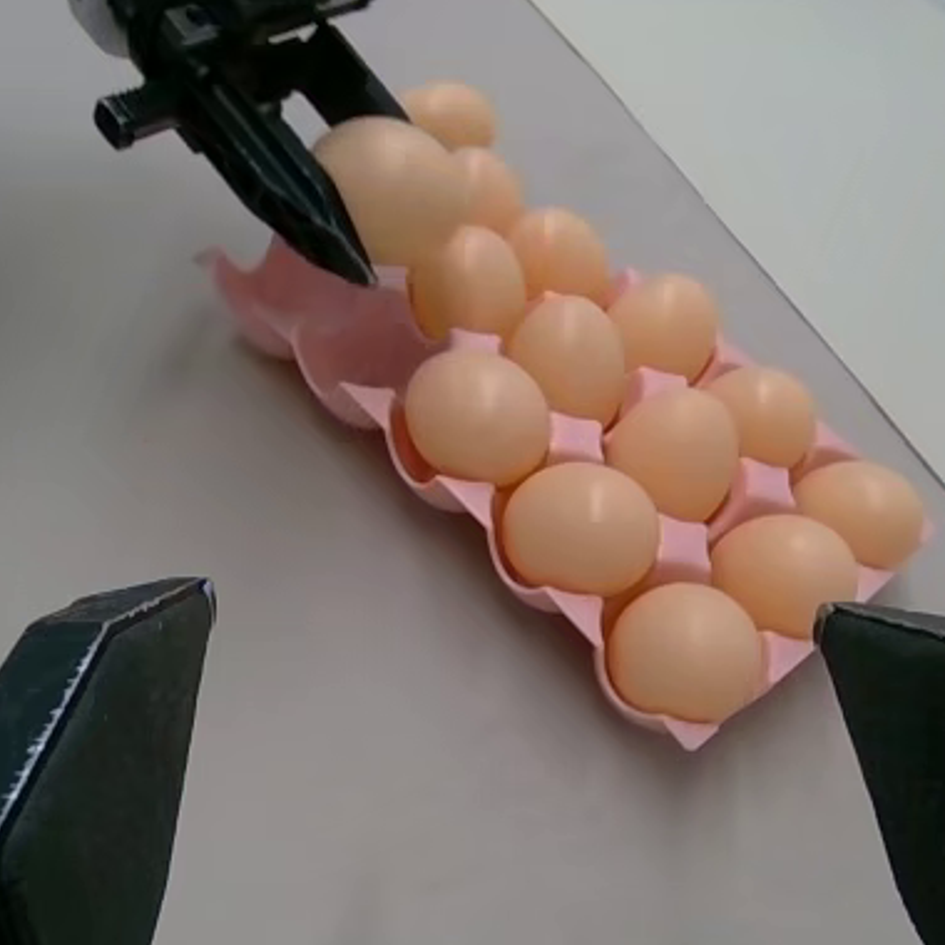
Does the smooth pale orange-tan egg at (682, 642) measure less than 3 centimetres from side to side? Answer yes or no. no
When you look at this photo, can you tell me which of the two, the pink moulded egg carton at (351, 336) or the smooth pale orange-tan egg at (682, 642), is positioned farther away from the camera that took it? the pink moulded egg carton
